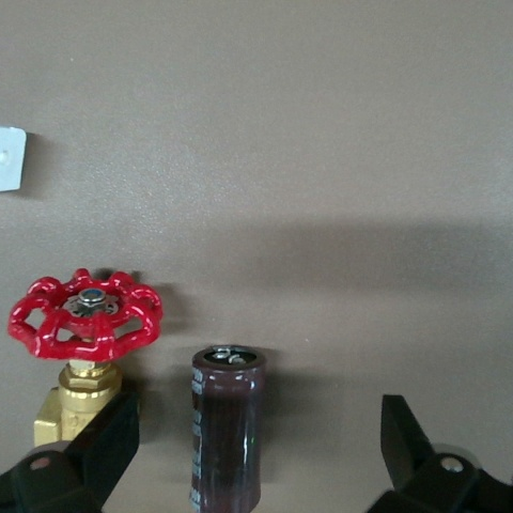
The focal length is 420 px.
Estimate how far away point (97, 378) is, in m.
0.158
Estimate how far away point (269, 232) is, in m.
0.178
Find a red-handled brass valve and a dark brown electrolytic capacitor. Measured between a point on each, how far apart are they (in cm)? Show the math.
Red-handled brass valve: at (83, 317), depth ≈ 14.0 cm
Dark brown electrolytic capacitor: at (227, 428), depth ≈ 15.5 cm
Offset across the image ≈ 6.4 cm
Depth offset = 15.5 − 14.0 = 1.5 cm
Distance = √(offset across the image² + depth offset²) = √(6.4² + 1.5²) = 6.6 cm
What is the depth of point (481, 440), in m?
0.187
